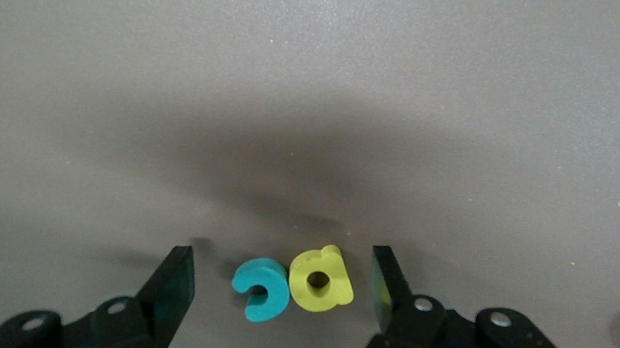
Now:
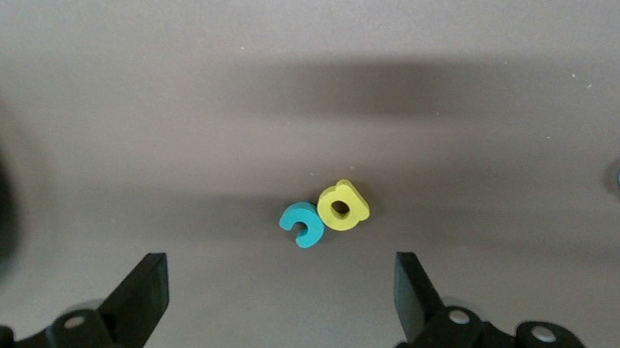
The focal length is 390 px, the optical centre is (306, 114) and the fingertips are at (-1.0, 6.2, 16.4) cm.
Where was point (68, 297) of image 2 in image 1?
out of view
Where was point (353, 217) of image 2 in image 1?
[331, 297]
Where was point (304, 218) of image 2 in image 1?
[267, 282]
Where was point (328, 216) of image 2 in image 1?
[300, 288]
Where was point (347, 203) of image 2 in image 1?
[330, 277]
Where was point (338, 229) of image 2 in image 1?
[306, 308]
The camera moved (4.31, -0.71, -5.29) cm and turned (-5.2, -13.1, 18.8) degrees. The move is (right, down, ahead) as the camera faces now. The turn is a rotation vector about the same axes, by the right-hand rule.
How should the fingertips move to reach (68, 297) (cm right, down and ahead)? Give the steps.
Same point in image 1: out of view, so can't triangulate
Depth: about 26.5 cm
Right of the camera: about -16.4 cm
Down from the camera: about 12.6 cm
Offset = (right, down, depth) - fingertips = (-16.4, 12.6, 26.5) - (-1.0, 6.2, 16.4) = (-15.4, 6.4, 10.1) cm
Between the fingers? no
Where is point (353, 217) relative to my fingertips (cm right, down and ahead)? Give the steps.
Same point in image 1: (331, 297)
Lens distortion: small
With the camera's turn undone = (331, 297) rotated by (5.2, 13.1, -18.8) degrees = (474, 232)
Shift in x = 474 - 353 = 121 px
Pixels from centre = 474 - 306 = 168 px
Depth = (focal length * move right - pixels from centre * move ahead) / shift = (390 * 4.31 - 168 * (-5.29)) / 121 = (1680.9 - (-888.72)) / 121 = 2569.62 / 121 = 21.2 cm
Right of the camera = (x - centre x) * depth / focal length = (353 - 306) * 21.2 / 390 = 2.6 cm
Down from the camera = (y - centre y) * depth / focal length = (217 - 114) * 21.2 / 390 = 5.6 cm
Offset = (right, down, depth) - fingertips = (2.6, 5.6, 21.2) - (-1.0, 6.2, 16.4) = (3.6, -0.6, 4.8) cm
Between the fingers? no
